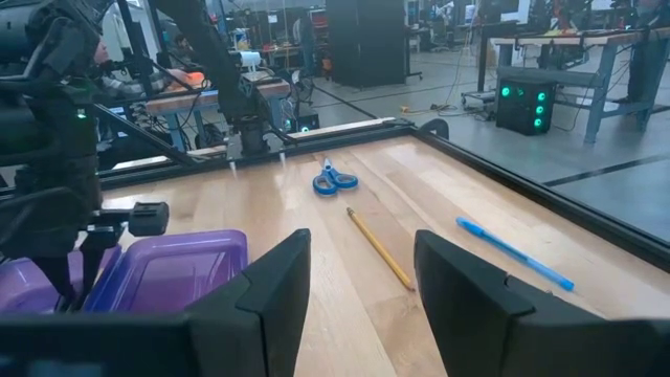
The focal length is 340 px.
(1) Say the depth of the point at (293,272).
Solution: Roughly 8 cm.
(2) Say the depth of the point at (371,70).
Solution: Roughly 402 cm.
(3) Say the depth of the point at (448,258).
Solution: Roughly 8 cm.
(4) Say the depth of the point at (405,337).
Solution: Roughly 28 cm.
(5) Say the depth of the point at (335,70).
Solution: Roughly 417 cm.
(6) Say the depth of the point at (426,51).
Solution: Roughly 441 cm.
